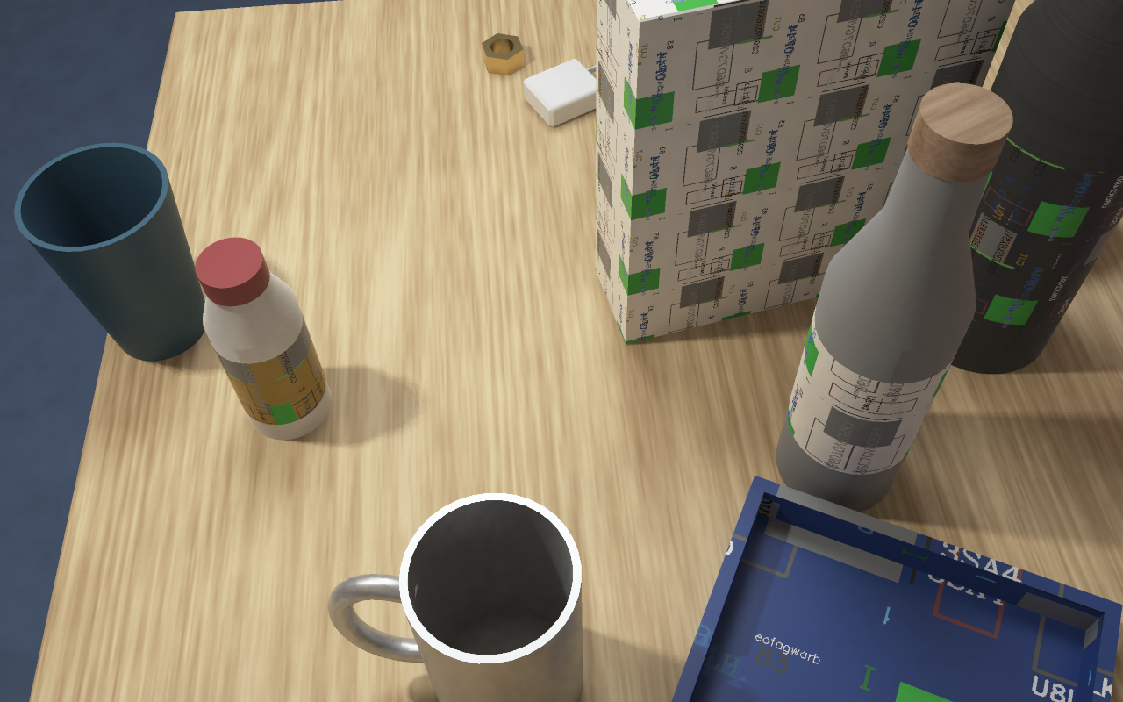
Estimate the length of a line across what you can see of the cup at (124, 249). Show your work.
Actual size ≈ 6.8 cm
Endpoints: (74, 293), (176, 205)
Size in pixels = √((176 - 74)² + (293 - 205)²) = 135 px
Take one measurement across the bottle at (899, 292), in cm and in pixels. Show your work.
Actual size ≈ 5.8 cm
Endpoints: (827, 267), (972, 317)
Size in pixels = √((972 - 827)² + (317 - 267)²) = 153 px
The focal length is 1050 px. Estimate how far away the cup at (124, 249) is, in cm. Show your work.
Distance = focal length × actual size / size in pixels = 1050 × 6.8 / 135 = 52.9 cm
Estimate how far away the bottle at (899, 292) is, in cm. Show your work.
Distance = focal length × actual size / size in pixels = 1050 × 5.8 / 153 = 39.8 cm
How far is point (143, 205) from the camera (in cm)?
56.0
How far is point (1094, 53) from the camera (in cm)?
40.9
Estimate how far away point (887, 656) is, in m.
0.47
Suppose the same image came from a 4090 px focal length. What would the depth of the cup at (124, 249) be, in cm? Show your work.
Distance = focal length × actual size / size in pixels = 4090 × 6.8 / 135 = 206.0 cm
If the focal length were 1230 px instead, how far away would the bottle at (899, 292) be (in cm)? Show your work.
Distance = focal length × actual size / size in pixels = 1230 × 5.8 / 153 = 46.6 cm
